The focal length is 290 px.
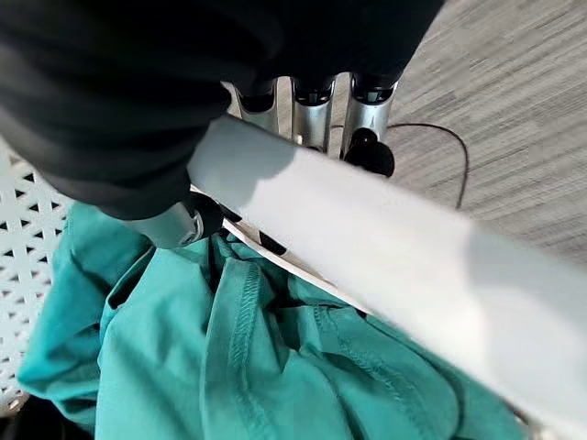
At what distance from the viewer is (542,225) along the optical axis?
0.602 meters

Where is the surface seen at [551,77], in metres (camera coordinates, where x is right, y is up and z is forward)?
(0.649, 0.375, 0.682)

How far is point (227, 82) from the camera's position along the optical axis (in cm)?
6.2

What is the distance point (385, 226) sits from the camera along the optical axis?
2.61 inches

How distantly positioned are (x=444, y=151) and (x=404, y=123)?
168mm

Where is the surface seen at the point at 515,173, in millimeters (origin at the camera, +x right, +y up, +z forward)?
(541, 139, 666)

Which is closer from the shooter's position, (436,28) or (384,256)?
(384,256)

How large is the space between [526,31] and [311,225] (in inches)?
42.15

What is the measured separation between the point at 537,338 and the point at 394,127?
3.197ft

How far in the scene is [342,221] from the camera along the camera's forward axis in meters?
0.070

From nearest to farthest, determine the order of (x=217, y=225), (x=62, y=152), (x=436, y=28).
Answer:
(x=62, y=152) → (x=217, y=225) → (x=436, y=28)

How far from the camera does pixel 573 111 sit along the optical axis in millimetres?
637

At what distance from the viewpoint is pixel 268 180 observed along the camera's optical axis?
0.258 ft

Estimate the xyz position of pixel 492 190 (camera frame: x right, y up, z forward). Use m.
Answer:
(0.498, 0.104, 0.683)

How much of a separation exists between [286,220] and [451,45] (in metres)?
1.107

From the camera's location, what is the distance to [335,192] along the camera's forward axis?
0.070 metres

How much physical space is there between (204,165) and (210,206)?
0.019 meters

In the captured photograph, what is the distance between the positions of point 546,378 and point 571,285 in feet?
0.061

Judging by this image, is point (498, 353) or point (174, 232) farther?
point (174, 232)

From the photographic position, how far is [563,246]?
570 millimetres

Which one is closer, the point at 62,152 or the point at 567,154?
the point at 62,152

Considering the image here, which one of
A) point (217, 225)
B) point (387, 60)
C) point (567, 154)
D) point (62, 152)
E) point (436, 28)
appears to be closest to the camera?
point (62, 152)

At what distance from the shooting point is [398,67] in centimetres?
8.5
